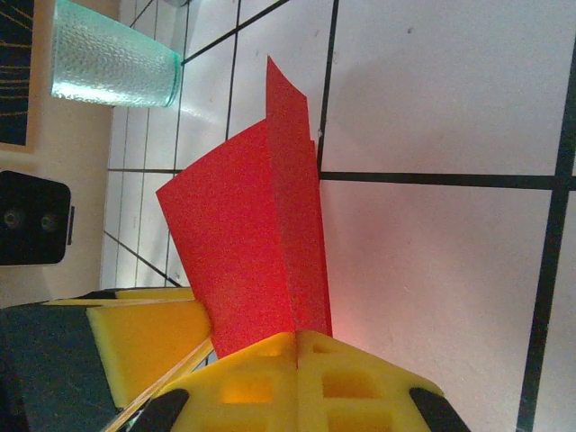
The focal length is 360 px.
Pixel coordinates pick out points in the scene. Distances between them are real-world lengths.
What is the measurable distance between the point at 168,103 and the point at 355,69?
24.1 cm

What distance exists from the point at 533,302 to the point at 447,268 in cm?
2.7

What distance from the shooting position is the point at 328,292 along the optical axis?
0.165 metres

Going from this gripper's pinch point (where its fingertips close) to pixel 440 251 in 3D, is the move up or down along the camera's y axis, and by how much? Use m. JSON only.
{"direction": "up", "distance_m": 0.023}

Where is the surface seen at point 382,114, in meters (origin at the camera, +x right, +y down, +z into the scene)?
(0.039, -0.043, 0.145)

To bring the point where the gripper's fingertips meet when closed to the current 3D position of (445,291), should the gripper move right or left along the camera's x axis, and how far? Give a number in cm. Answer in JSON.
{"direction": "right", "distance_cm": 5.2}

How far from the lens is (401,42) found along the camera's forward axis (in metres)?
0.139

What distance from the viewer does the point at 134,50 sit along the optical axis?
30.1cm

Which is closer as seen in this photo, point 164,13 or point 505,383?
point 505,383

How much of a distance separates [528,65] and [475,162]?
1.21 inches

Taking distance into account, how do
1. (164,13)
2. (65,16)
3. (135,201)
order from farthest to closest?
(135,201)
(164,13)
(65,16)

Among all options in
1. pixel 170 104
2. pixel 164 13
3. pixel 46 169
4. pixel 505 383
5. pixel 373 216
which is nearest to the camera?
pixel 505 383

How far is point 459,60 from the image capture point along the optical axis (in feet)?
0.395

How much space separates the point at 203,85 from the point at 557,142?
254 millimetres

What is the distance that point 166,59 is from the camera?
1.061 ft

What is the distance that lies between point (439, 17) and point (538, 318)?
105mm

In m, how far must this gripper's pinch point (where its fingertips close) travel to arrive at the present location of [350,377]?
0.026

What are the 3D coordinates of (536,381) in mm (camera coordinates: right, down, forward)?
(70, 45, 99)

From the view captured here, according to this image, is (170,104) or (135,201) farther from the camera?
(135,201)

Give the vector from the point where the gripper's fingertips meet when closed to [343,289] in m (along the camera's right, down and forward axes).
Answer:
(0.023, -0.003, 0.066)

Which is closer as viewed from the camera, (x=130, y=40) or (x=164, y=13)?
(x=130, y=40)

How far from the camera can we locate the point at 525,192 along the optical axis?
4.06 inches

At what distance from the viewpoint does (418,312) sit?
0.423 ft

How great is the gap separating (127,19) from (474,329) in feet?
1.945

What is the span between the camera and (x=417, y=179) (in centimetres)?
13.2

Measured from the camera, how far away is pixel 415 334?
5.10 inches

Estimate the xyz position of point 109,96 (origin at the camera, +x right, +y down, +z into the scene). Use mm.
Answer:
(-156, -108, 308)
